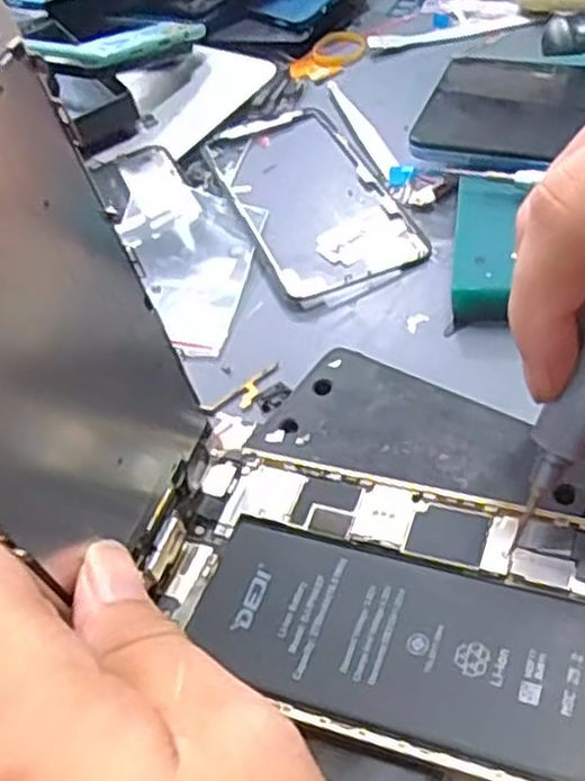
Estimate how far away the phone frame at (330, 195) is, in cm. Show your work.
Opposite edges: (262, 120), (363, 284)
Real size ≈ 8.9 cm
Size in the image = √((363 − 262)² + (284 − 120)²) = 193 px
Focal length ≈ 830 px
Distance from the camera = focal length × real size ÷ size in the image = 830 × 8.9 ÷ 193 = 38.3 cm
